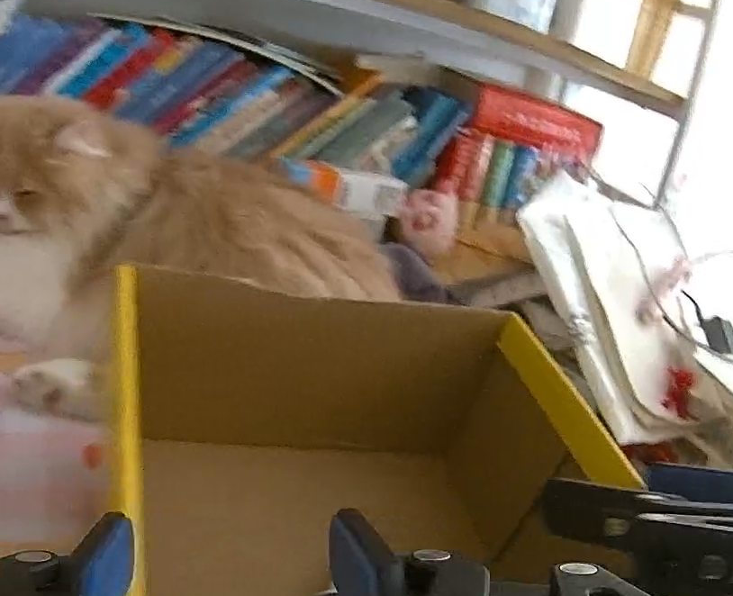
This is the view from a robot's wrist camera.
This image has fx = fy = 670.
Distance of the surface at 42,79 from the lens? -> Around 58.4 cm.
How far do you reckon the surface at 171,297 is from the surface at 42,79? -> Around 40.0 cm.
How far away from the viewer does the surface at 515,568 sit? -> Around 35.8 cm.
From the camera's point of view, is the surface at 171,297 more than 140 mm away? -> Yes.
